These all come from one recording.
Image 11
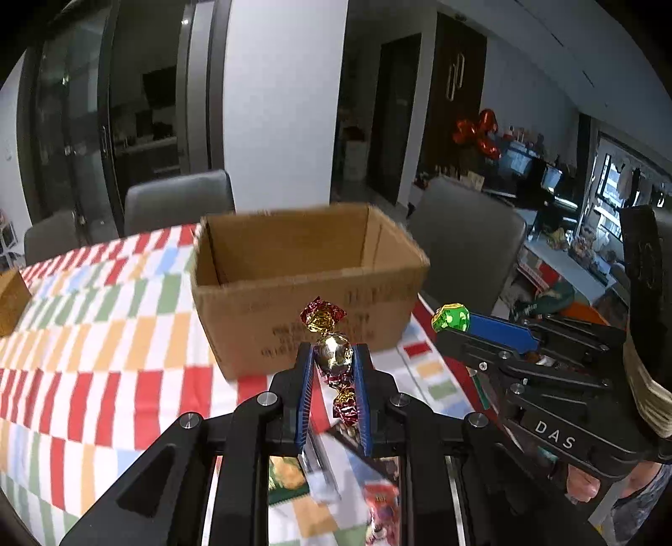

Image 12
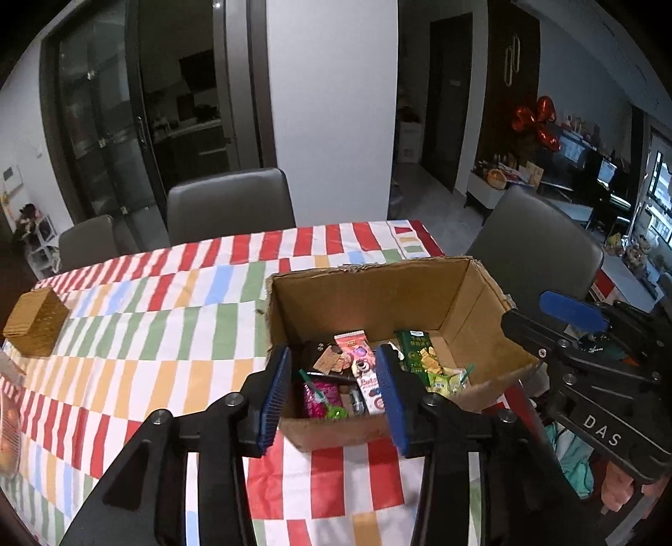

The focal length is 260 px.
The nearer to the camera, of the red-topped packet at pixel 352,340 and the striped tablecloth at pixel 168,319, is the red-topped packet.
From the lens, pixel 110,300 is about 0.43 m away.
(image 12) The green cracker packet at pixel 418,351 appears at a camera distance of 0.31 m.
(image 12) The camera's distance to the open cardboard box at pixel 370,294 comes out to 0.29 m.
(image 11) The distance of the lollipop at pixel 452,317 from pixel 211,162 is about 1.38 m.
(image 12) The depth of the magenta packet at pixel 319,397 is 0.26 m.
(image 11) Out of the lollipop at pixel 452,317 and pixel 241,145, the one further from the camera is pixel 241,145.
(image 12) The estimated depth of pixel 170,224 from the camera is 0.62 m.
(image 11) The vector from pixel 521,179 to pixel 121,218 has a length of 4.16 m.
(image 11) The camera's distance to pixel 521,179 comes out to 2.52 m.
